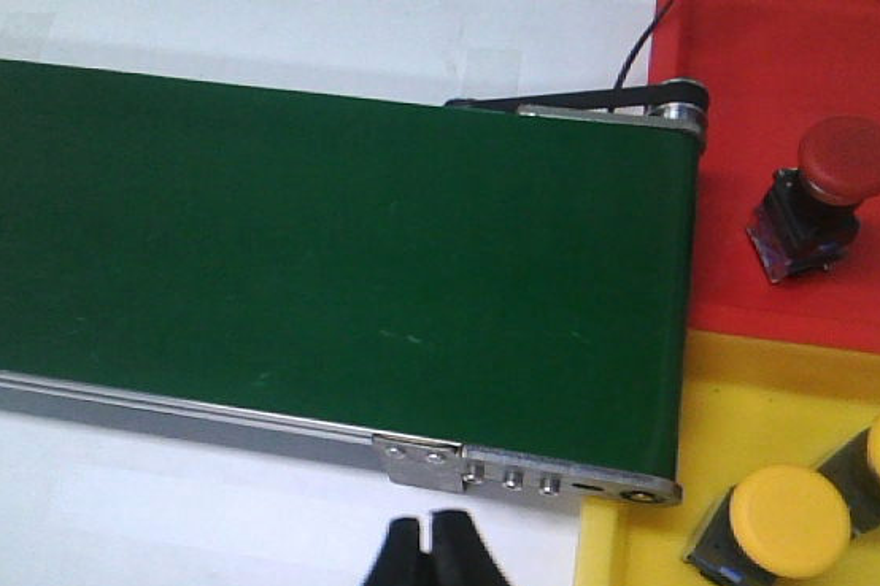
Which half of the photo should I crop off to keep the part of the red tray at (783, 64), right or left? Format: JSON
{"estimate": "left"}
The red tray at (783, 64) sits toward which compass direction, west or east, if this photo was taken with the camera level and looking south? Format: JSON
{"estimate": "west"}
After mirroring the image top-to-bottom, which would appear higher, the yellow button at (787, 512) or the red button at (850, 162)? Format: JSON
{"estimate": "the yellow button"}
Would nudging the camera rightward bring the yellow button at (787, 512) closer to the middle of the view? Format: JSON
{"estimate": "yes"}
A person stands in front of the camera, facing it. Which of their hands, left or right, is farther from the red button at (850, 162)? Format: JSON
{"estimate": "right"}
